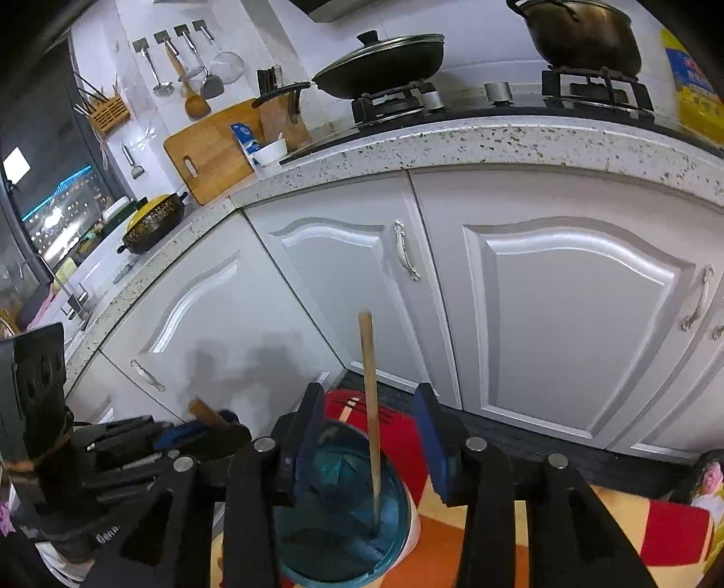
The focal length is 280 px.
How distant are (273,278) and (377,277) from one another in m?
0.329

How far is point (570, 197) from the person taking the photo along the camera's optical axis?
212mm

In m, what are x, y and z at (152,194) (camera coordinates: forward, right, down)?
(0.763, -0.821, -0.489)

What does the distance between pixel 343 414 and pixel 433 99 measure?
45.6 centimetres

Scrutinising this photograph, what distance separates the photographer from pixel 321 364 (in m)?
0.915

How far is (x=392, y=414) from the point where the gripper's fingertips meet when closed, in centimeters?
21.4

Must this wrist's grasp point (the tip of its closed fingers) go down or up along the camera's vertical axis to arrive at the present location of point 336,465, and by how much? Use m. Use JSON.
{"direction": "down", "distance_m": 0.078}

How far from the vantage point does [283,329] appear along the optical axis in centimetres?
76.3

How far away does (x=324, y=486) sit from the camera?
19.5cm

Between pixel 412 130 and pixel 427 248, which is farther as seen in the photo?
pixel 427 248

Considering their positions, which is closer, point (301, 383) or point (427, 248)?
point (427, 248)

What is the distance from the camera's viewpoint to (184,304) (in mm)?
525

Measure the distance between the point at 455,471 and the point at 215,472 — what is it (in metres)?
0.074

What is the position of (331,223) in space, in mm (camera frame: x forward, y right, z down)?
(465, -59, -170)

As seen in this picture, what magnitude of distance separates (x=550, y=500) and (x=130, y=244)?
1020mm

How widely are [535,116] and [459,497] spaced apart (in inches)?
13.16

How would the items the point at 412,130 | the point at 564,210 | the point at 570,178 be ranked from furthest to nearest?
the point at 412,130
the point at 564,210
the point at 570,178

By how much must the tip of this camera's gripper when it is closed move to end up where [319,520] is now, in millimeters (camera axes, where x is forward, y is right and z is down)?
(47, -37, 119)

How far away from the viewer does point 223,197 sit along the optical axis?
56.5cm

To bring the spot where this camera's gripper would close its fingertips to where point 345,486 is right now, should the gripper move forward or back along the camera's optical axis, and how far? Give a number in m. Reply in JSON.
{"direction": "forward", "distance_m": 0.062}

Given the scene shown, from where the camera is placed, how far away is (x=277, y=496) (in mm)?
66

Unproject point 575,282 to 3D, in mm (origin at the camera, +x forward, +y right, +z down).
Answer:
(279, 268, -49)

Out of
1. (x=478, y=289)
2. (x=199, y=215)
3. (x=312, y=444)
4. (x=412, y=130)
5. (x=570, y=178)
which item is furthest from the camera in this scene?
(x=199, y=215)

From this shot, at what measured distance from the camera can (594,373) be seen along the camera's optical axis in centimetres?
35.1

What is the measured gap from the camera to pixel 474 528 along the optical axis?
0.155 feet

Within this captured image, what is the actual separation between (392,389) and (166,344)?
680mm

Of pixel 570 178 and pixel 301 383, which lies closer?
pixel 570 178
